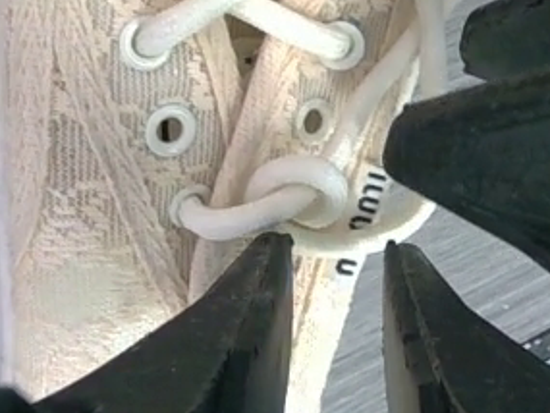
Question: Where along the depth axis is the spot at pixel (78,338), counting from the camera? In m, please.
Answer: approximately 0.148 m

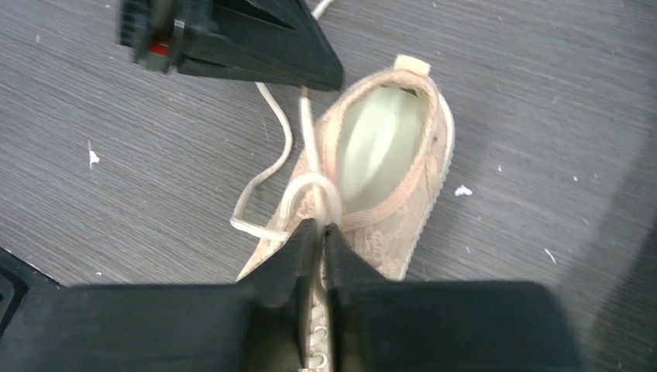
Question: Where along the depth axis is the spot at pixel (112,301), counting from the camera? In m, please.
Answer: approximately 0.034 m

